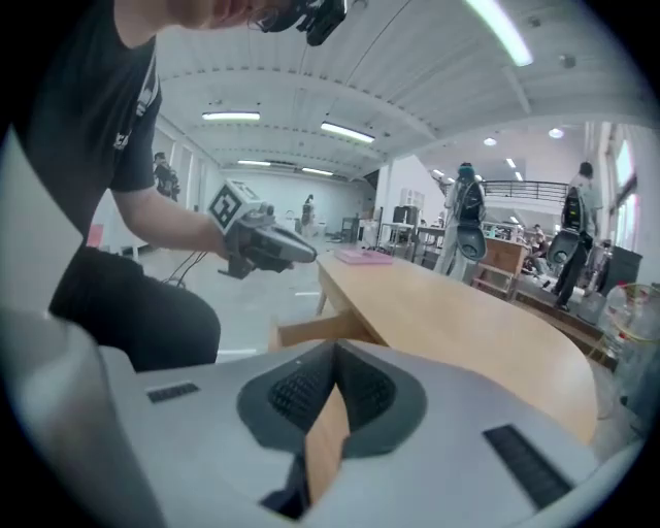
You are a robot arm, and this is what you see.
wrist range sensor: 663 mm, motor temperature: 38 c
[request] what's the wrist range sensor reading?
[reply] 663 mm
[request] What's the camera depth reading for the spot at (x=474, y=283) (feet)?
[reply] About 6.0 feet.
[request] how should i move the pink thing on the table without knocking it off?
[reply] hold it flat and lift gently
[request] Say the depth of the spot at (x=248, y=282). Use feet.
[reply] About 4.5 feet.
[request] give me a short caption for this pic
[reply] handheld gripper demo at a wooden table
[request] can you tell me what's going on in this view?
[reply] someone in a black t-shirt is holding a gripper device with a black and white marker on it, beside a light wooden table. there's a flat pink item on the table, and other people are standing around in a big, bright room. the dark jaws of the gripper with the camera are in the foreground.
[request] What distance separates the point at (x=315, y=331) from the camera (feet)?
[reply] About 1.1 feet.
